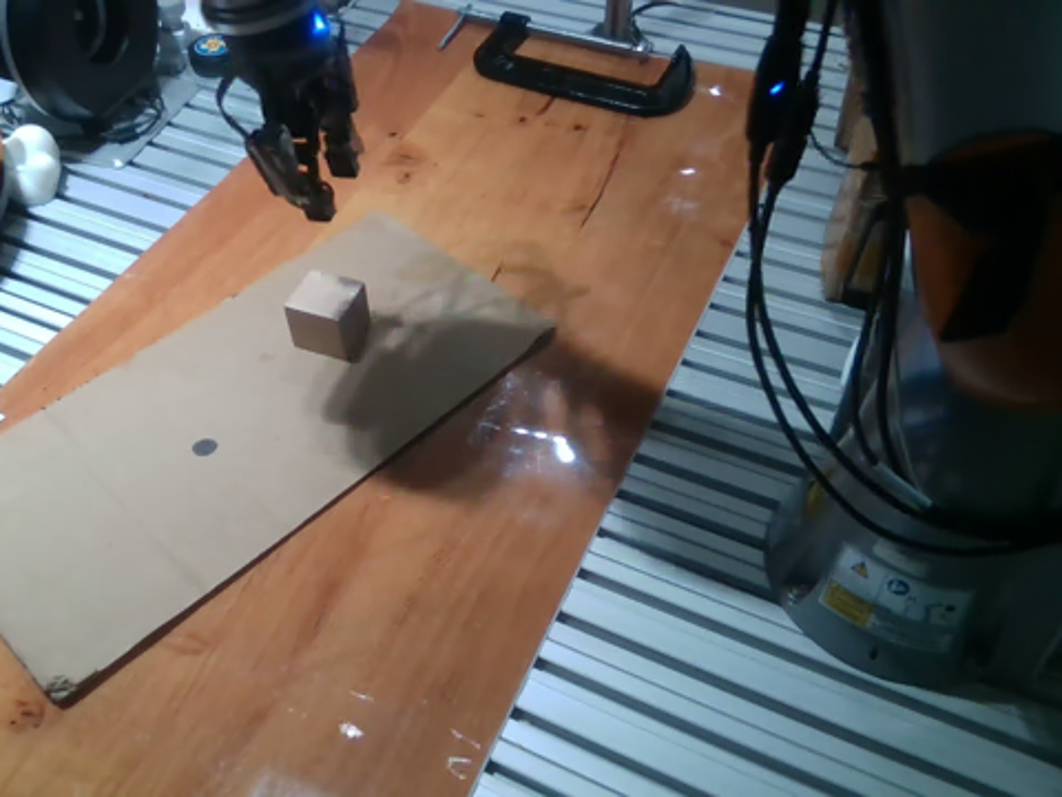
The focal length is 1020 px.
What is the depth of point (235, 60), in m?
0.731
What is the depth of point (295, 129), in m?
0.766
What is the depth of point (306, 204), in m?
0.812
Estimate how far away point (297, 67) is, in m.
0.727
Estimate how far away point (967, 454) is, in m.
0.655
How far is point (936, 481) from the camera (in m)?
0.659
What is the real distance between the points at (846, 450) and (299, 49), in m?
0.475
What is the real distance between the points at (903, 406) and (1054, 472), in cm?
9.8
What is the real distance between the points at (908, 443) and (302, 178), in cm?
47.4
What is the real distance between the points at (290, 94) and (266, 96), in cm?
2.0
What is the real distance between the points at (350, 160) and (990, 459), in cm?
53.4
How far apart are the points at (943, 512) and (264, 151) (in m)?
0.529
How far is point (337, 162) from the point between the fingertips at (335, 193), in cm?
3.1
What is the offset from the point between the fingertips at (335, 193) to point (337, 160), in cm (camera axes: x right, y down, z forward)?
0.1, -3.0, 0.9
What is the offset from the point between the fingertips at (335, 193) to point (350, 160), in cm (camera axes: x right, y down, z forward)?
1.3, -2.9, 0.4
